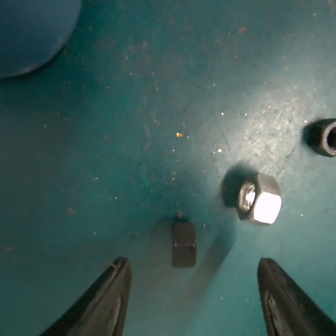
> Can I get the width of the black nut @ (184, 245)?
12 mm
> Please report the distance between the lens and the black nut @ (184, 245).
94 mm
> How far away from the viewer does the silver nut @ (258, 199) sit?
89 mm
